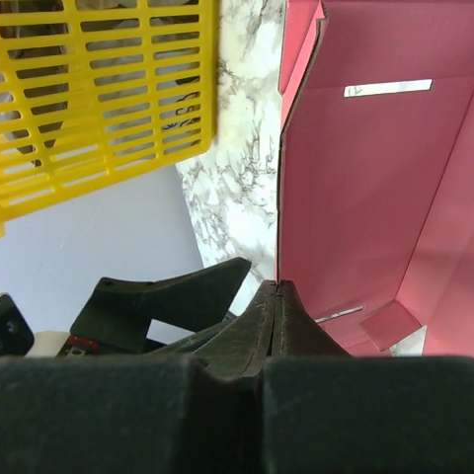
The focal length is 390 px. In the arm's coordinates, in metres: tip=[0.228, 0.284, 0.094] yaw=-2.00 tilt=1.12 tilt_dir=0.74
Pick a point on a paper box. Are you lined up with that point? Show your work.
Paper box: at (445, 209)
Spot straight below the gripper: (433, 240)
Gap right in the image: about 0.004 m
Gap up in the image: about 0.017 m
Image right, in the arm's axes = (cos(yaw), sin(yaw)) = (cos(-2.00), sin(-2.00)) = (-0.416, -0.909)
Image up, in the arm's axes = (-sin(yaw), cos(yaw)) = (0.909, -0.416)
Move = gap right * image right + gap up * image up = 0.004 * (-0.416, -0.909) + 0.017 * (0.909, -0.416) = (0.014, -0.011) m
New position = tip + move = (0.228, 0.284) + (0.014, -0.011) = (0.242, 0.273) m
Distance to move = sqrt(0.014^2 + (-0.011)^2) = 0.018 m
Lined up (within 0.02 m)? 0.018 < 0.02, so yes
